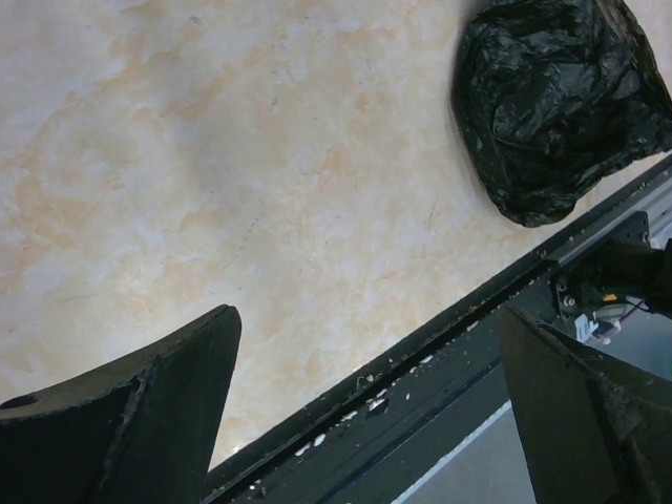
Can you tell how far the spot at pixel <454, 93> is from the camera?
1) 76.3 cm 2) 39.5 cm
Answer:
2
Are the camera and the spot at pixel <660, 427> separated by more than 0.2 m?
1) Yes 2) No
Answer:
2
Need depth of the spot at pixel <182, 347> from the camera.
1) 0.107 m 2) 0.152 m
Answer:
1
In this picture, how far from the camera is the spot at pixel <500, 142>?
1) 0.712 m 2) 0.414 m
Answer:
2
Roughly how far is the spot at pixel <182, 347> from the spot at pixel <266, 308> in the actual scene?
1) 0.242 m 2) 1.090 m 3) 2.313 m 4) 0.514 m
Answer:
1
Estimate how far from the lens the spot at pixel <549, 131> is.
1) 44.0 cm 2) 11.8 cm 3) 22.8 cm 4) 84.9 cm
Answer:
1
